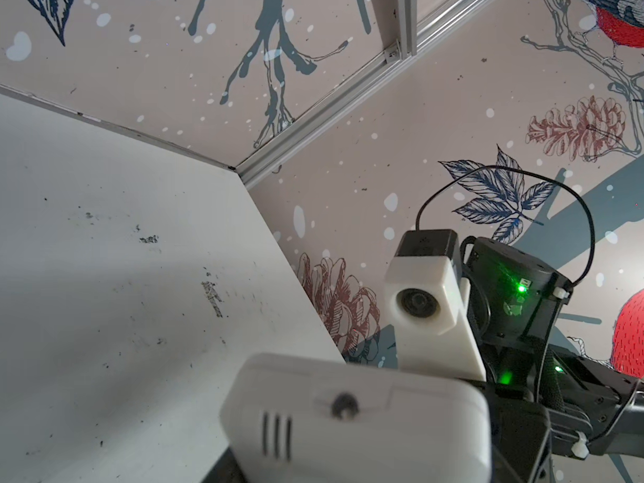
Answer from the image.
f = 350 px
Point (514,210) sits 65.8 centimetres from the camera.
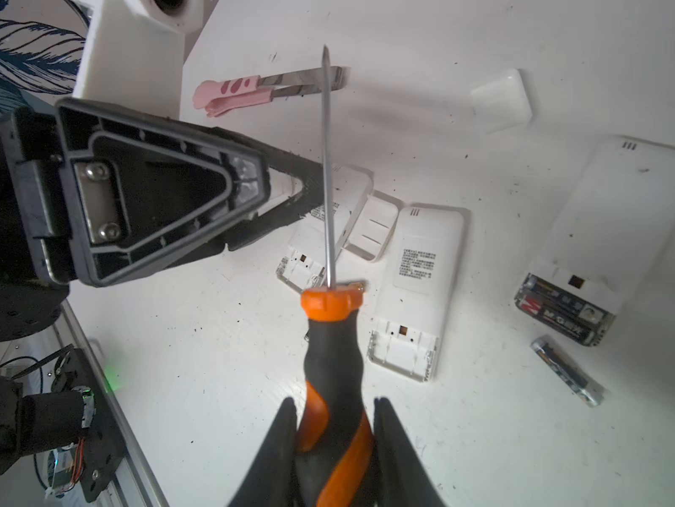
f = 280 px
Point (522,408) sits 19.1 centimetres from the camera.
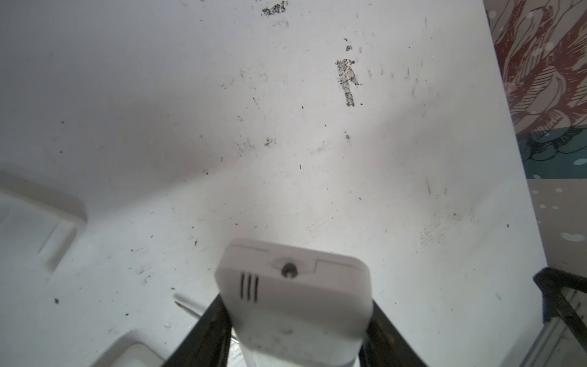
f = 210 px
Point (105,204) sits 14.0 centimetres from the camera.
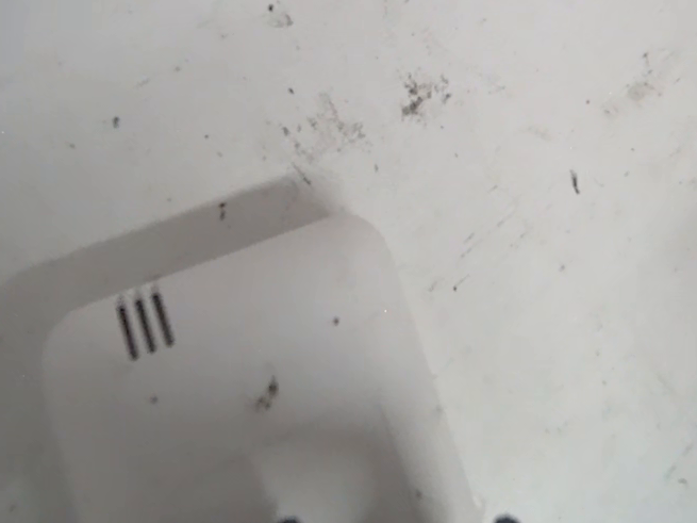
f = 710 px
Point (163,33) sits 12.3 centimetres from the camera.
